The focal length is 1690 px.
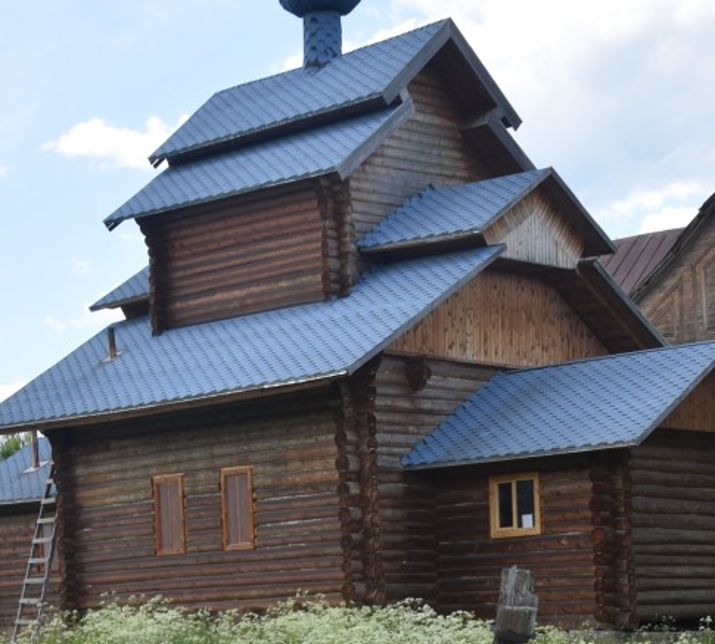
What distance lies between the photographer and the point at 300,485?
22.5m

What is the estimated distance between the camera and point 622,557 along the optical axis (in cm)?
2075

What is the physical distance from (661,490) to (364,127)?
22.4 ft

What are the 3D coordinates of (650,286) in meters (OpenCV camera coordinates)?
(7.02, -0.86, 40.85)

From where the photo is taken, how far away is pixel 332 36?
2851cm

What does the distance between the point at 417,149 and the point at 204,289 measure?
391 centimetres

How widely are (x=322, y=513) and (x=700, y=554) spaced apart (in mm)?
5050

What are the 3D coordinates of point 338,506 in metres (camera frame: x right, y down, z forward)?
(-0.25, 2.40, 22.11)

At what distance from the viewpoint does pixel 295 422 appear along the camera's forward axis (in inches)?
891

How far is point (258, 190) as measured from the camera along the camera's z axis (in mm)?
24783

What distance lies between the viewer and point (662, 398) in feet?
67.9

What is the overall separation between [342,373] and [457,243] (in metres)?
3.71

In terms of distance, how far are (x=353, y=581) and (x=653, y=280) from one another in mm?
20668

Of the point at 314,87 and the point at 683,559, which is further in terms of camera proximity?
the point at 314,87

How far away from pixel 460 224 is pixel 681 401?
404 centimetres

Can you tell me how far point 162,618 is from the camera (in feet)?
62.3

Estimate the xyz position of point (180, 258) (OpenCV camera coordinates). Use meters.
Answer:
(-2.75, -0.99, 26.12)

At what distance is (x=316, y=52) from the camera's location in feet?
93.3

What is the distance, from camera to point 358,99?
24.8 meters
